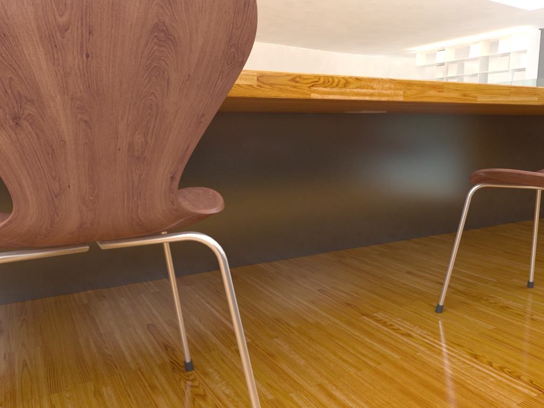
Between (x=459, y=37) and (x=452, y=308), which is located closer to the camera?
(x=452, y=308)

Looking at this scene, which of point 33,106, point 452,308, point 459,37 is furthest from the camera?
point 459,37

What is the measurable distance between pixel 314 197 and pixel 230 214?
1.18ft

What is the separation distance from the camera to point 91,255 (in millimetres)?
1469

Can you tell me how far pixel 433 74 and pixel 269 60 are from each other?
17.5ft

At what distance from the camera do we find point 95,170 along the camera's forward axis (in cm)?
53

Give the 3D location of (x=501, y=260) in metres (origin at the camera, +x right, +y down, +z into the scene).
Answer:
(0.87, 0.21, 1.79)

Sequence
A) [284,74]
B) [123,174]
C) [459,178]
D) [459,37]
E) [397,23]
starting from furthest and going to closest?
[459,37], [397,23], [459,178], [284,74], [123,174]

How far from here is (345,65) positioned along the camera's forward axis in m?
11.9

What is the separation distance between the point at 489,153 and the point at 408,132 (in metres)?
0.55

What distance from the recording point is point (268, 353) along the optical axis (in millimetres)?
1061

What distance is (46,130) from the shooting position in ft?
1.63

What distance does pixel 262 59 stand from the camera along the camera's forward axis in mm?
10804

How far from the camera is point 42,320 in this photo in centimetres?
125

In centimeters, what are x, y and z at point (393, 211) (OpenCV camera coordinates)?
(53, 3, 206)

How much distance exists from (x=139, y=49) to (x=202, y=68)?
78 millimetres

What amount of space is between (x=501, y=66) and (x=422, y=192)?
8.74 meters

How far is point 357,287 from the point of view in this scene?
1498 millimetres

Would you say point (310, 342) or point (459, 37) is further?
point (459, 37)

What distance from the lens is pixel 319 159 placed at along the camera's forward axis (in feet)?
6.01

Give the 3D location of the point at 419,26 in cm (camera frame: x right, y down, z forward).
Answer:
(280, -336, 891)

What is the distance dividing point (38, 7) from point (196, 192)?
39 centimetres

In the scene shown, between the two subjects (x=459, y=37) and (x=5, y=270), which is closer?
(x=5, y=270)
